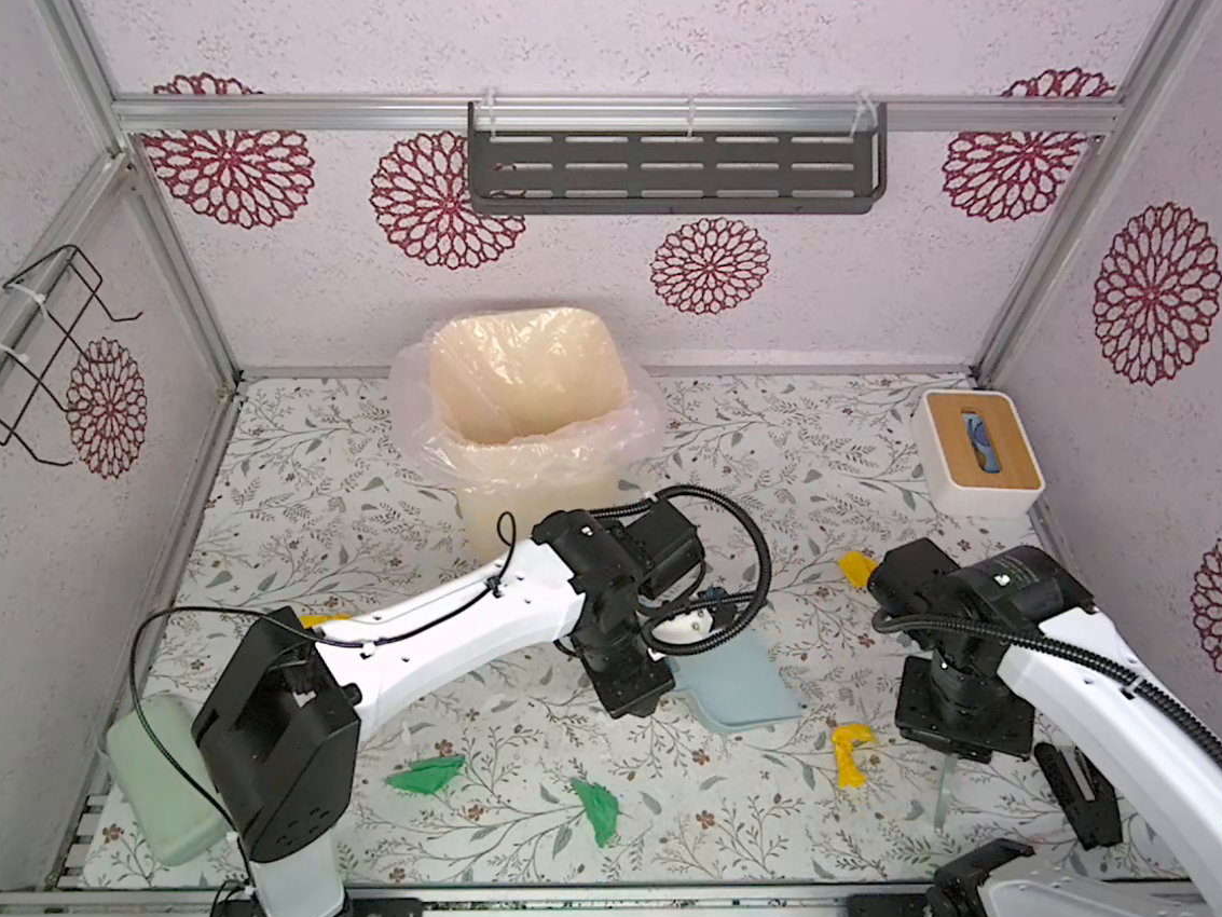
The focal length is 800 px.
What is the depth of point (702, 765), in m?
0.87
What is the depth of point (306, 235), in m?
1.08
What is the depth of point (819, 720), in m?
0.91
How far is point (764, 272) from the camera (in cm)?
115.6
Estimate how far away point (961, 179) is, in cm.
104.0
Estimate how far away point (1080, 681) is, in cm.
48.8
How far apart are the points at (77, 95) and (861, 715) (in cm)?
112.1
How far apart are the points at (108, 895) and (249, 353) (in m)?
0.74
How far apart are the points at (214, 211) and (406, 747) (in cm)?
72.3
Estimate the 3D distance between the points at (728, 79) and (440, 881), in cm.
92.6
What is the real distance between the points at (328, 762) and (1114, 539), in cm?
97.8
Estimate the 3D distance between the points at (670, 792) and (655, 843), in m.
0.05
